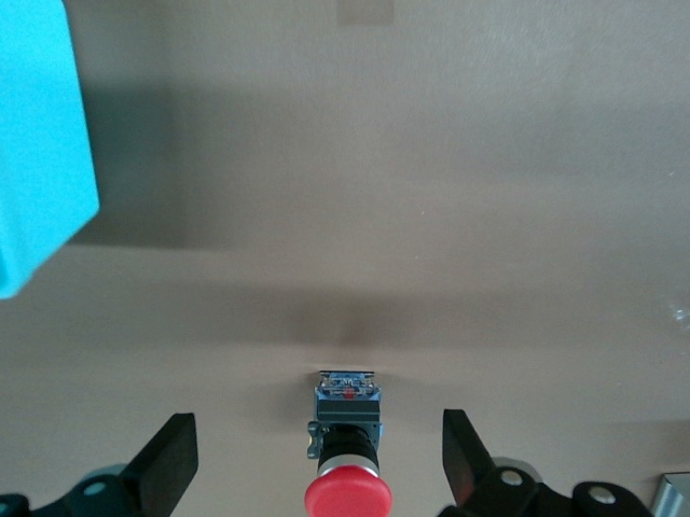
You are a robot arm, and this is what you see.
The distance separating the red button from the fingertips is 4.0 centimetres.
